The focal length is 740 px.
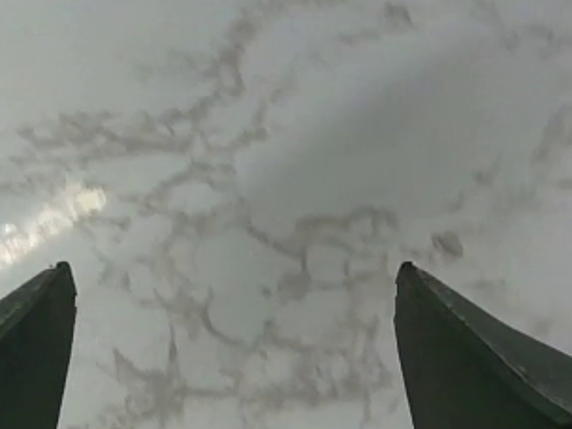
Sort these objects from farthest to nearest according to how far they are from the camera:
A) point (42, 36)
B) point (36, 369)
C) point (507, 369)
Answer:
point (42, 36) → point (36, 369) → point (507, 369)

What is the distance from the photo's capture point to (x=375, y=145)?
24.1 cm

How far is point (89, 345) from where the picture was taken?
0.816ft

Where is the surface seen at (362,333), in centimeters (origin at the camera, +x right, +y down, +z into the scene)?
(2.6, 4.2, 26.1)

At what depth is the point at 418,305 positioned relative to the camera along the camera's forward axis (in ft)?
0.443

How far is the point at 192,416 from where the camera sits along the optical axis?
0.262 metres

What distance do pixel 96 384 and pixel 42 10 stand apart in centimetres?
12.7

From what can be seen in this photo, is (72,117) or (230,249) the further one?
(230,249)

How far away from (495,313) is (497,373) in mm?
180

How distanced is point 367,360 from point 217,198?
8.1 cm

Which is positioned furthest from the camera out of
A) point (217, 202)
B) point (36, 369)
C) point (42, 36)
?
point (217, 202)

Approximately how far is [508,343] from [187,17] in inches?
5.96

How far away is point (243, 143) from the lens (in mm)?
235

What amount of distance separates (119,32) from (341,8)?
0.068 meters

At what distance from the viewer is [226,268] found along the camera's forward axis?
0.810ft

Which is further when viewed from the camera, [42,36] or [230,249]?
[230,249]

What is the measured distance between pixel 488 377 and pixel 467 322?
0.018m

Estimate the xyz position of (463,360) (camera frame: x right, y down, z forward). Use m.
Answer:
(0.025, 0.021, 0.108)

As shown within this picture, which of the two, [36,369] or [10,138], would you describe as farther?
[10,138]

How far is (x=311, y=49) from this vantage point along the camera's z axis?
229 mm

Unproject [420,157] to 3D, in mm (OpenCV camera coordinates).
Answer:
(44, -19, 244)

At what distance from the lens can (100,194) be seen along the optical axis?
0.765 feet

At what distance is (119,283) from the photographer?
0.243m
